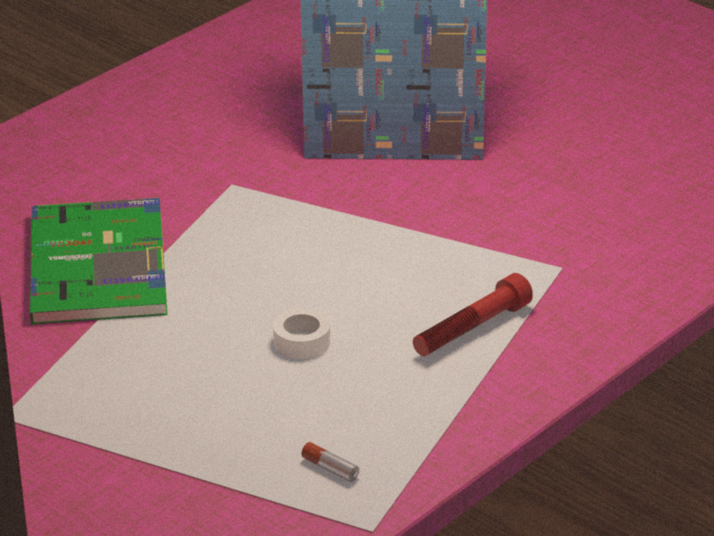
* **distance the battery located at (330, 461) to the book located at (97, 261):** 0.36 m
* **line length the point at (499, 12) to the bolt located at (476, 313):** 0.61 m
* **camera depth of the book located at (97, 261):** 2.09 m
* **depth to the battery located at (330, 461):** 1.85 m
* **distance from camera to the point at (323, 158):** 2.26 m
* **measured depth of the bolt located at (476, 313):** 2.00 m
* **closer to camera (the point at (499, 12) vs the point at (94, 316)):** the point at (94, 316)
